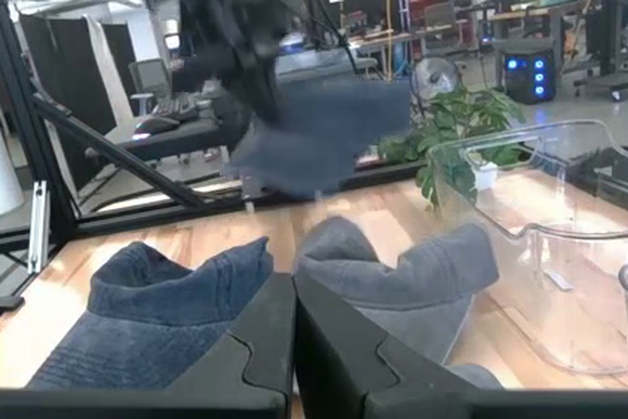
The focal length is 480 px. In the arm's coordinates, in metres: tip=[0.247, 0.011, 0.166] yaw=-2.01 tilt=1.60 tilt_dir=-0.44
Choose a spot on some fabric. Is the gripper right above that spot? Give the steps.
Fabric: at (165, 308)
Going straight down, the gripper lands: below the picture
Error right in the picture ≈ -0.091 m
Error up in the picture ≈ 0.214 m
Picture right, in the arm's axes = (cos(yaw), sin(yaw)) = (cos(-2.01), sin(-2.01)) = (-0.425, -0.905)
Picture up, in the arm's axes = (-sin(yaw), cos(yaw)) = (0.905, -0.425)
Move = error right * picture right + error up * picture up = -0.091 * (-0.425, -0.905) + 0.214 * (0.905, -0.425) = (0.232, -0.009) m
Goal = tip + move = (0.247, 0.011) + (0.232, -0.009) = (0.479, 0.002) m
Distance to move = sqrt(0.232^2 + (-0.009)^2) = 0.232 m
Lined up (within 0.02 m)? 0.232 >= 0.02, so no
